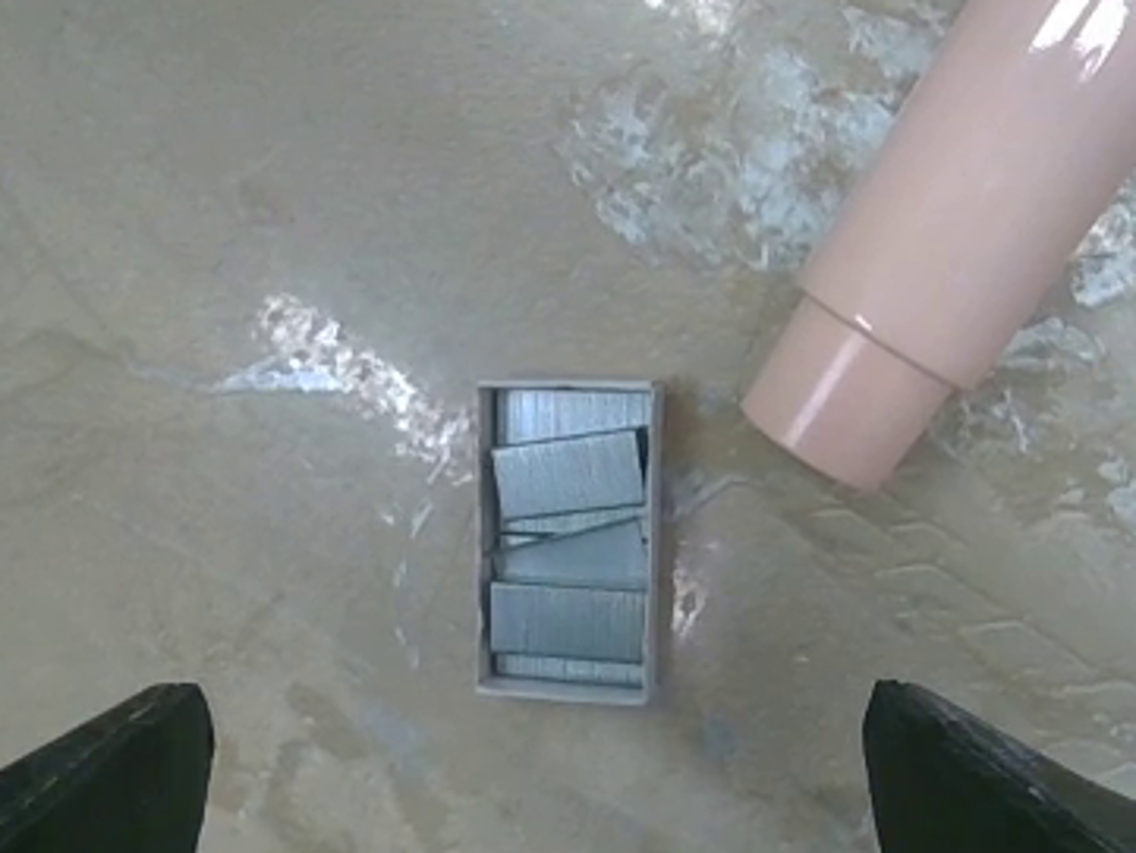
The image puts the glossy pink plastic tube at a depth of 16.2 cm.
The span of the small open grey tray along its longest direction is 5.3 cm.
The small open grey tray is roughly 3.1 cm across.
From the lens, the small open grey tray is about 20.9 cm away.
